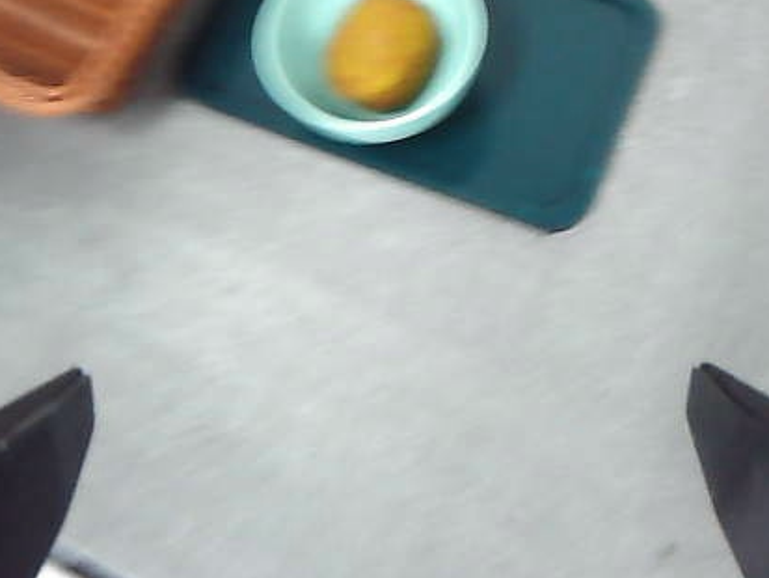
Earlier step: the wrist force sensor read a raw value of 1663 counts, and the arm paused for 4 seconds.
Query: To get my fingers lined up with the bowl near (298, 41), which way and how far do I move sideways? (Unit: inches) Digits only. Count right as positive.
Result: -2.1
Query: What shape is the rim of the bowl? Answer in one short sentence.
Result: The rim of the bowl is round.
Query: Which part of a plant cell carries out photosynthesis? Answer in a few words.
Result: The chloroplast
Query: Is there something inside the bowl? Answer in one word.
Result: Yes
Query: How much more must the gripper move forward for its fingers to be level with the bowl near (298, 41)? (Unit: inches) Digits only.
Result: 14.8
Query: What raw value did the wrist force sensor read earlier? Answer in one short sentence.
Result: The wrist force sensor read 1663 counts.
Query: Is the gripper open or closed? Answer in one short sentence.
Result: The gripper is open.
